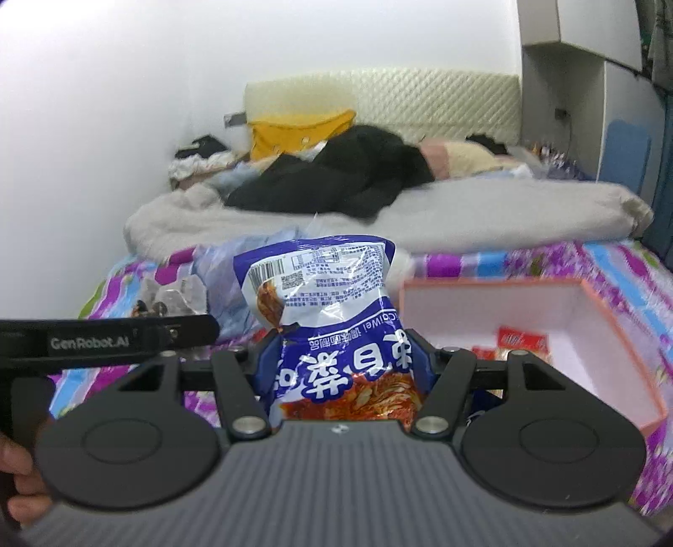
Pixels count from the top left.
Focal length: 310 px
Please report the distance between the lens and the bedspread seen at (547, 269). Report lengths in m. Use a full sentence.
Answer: The depth of the bedspread seen at (547, 269) is 0.621 metres.
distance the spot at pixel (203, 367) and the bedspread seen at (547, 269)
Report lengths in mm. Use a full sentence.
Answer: Taking depth into account, the spot at pixel (203, 367) and the bedspread seen at (547, 269) are 753 millimetres apart.
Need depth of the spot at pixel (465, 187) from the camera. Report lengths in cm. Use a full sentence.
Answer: The range from the camera to the spot at pixel (465, 187) is 94.6 centimetres.
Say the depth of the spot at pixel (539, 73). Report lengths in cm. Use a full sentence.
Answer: From the viewpoint of this photo, the spot at pixel (539, 73) is 149.8 centimetres away.
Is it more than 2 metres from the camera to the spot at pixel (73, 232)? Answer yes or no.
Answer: no
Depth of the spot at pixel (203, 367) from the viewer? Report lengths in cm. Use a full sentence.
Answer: In this image, the depth of the spot at pixel (203, 367) is roughly 8.4 centimetres.
